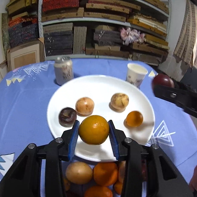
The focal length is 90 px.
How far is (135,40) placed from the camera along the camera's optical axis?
3.252ft

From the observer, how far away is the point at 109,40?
1059mm

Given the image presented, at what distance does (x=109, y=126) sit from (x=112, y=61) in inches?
17.51

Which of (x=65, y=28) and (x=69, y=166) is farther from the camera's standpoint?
(x=65, y=28)

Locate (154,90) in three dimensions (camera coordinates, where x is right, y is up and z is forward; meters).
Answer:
(0.082, 0.012, 0.117)

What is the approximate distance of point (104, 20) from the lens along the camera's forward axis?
2.791 feet

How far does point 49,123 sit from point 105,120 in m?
0.12

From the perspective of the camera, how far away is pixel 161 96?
0.11 metres

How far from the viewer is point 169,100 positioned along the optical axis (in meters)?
0.10

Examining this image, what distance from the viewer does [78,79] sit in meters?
0.28

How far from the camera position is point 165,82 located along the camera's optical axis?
11.3 centimetres

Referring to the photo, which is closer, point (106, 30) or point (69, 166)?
point (69, 166)

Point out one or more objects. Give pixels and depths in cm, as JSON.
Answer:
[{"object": "paper cup", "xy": [136, 74], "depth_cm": 26.3}, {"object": "plum", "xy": [163, 81], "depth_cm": 11.4}, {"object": "small orange fruit", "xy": [134, 118], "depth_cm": 18.4}, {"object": "blue tablecloth", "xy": [18, 106], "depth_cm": 21.7}, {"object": "dark brown fruit", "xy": [67, 117], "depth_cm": 18.3}, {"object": "white plate", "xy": [103, 86], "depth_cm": 29.8}]

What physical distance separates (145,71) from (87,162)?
12.17 inches

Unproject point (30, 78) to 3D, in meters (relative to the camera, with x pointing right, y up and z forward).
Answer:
(-0.302, 0.093, 0.325)

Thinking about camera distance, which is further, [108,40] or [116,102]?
[108,40]

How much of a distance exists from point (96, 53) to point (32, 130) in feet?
3.93

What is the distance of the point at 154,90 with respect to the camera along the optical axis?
0.12 metres
